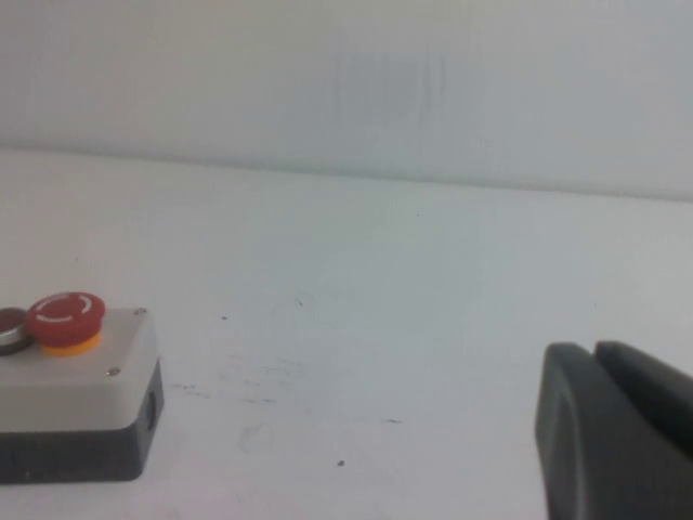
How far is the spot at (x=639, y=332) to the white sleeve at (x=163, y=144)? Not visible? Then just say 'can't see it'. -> can't see it
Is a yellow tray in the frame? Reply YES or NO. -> NO
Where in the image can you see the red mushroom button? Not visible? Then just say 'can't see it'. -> (x=67, y=321)
